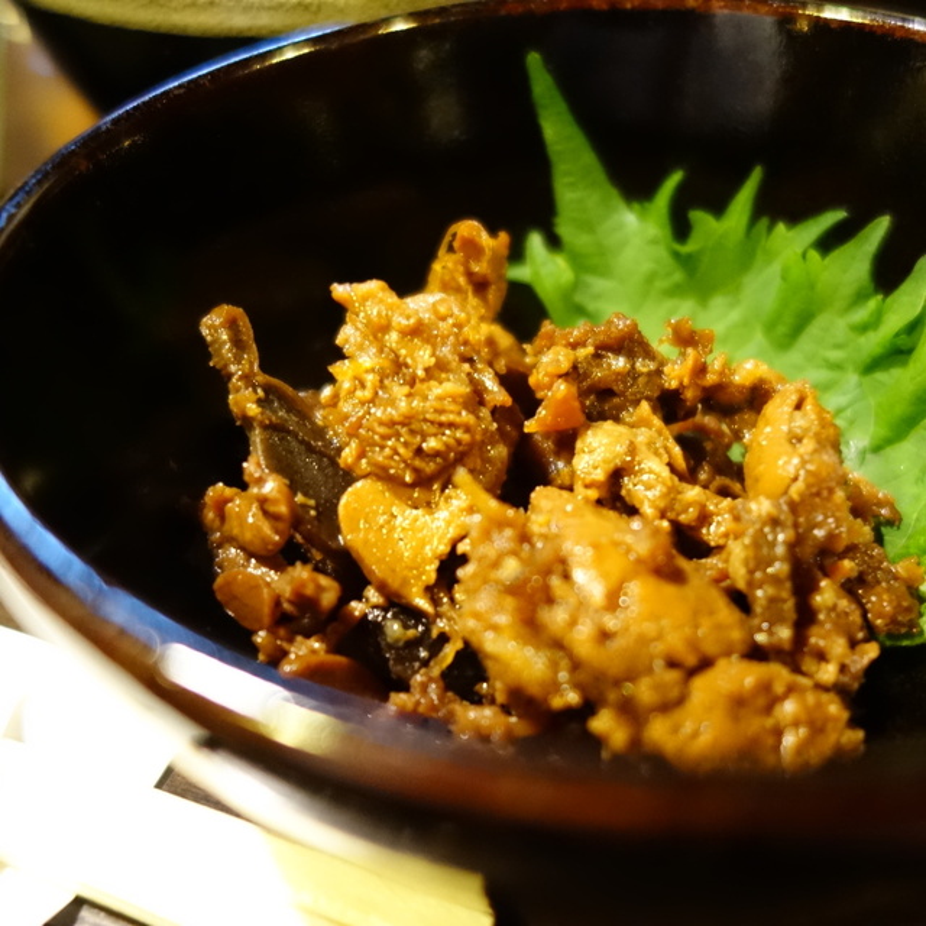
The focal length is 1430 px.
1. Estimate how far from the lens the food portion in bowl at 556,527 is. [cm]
The food portion in bowl at 556,527 sits about 13.1cm away.
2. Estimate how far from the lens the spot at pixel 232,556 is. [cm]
The spot at pixel 232,556 sits about 14.6cm away.
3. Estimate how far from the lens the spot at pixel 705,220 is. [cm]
The spot at pixel 705,220 sits about 18.0cm away.
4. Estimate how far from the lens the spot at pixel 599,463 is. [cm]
The spot at pixel 599,463 sits about 14.2cm away.
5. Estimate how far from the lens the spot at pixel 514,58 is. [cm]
The spot at pixel 514,58 sits about 17.9cm away.
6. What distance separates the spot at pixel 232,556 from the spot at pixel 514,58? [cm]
The distance is about 7.5cm.
